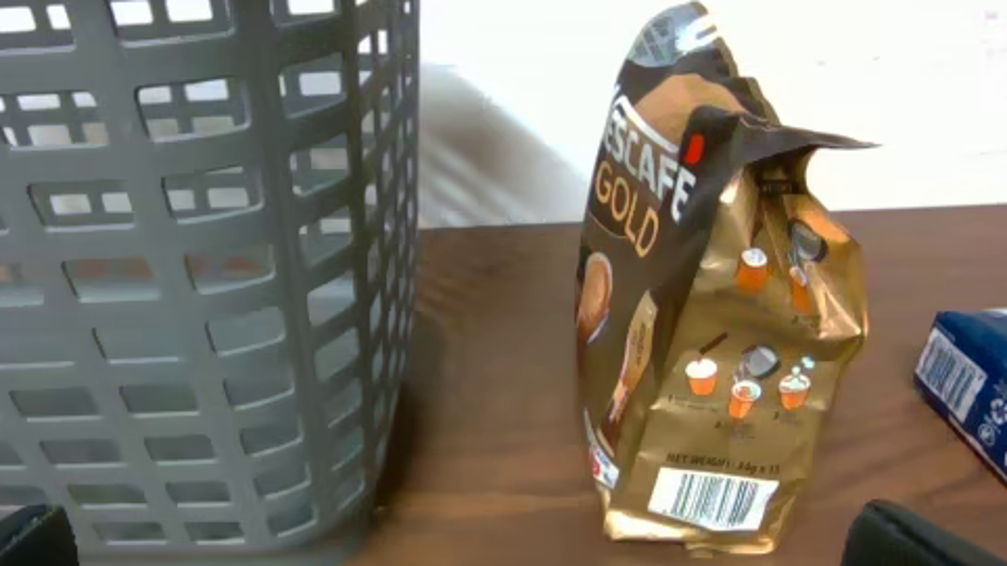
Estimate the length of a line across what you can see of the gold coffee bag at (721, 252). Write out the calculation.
Physical size ~ 24.7 cm
Edges: (721, 42), (721, 550)
Size in the image = 550 - 42 = 508 px
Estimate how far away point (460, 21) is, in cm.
55.5
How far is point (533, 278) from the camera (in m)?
0.536
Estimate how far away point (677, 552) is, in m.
0.302
